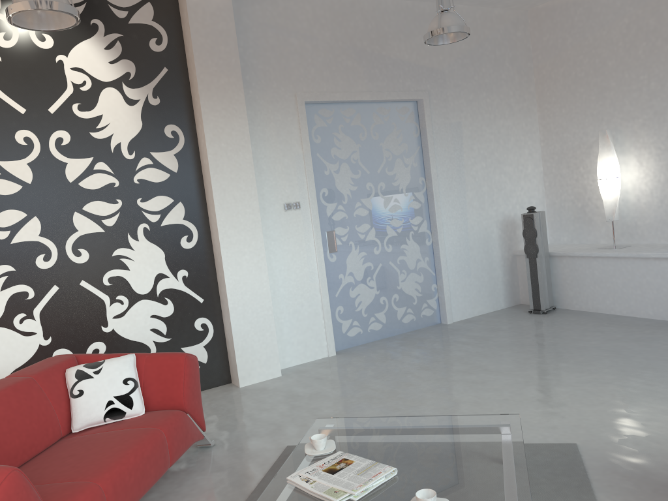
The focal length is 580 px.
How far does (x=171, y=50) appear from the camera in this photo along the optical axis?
4.88 metres

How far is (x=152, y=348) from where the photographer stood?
4828 mm

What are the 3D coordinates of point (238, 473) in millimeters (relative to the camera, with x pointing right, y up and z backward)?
(-554, -1290, -3351)

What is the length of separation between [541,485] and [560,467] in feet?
0.71

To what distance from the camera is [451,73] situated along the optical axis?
6416mm

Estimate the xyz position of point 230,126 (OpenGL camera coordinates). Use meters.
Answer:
(-0.88, 1.06, -4.94)

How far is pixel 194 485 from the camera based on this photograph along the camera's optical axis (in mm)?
3261

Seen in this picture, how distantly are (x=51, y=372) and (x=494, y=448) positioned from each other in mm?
2492

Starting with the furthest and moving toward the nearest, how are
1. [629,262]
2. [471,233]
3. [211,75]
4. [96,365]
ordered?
[471,233] > [629,262] > [211,75] > [96,365]

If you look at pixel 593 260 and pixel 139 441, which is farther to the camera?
pixel 593 260

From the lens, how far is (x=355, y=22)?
228 inches

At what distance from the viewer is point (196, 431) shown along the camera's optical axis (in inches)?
139

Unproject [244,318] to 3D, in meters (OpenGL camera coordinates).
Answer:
(-0.78, -0.59, -5.01)

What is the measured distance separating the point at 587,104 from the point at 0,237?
597 centimetres

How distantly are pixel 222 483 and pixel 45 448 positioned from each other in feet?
3.16

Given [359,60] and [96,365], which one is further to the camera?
[359,60]

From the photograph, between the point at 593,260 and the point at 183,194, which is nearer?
the point at 183,194

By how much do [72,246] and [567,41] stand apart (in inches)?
223

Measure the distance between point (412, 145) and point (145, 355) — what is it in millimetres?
3806

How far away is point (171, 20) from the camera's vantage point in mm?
4880

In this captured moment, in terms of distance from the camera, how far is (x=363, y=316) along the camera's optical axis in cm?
598

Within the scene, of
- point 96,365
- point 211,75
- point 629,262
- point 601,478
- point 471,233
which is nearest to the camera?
point 601,478

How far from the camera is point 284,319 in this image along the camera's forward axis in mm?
5429
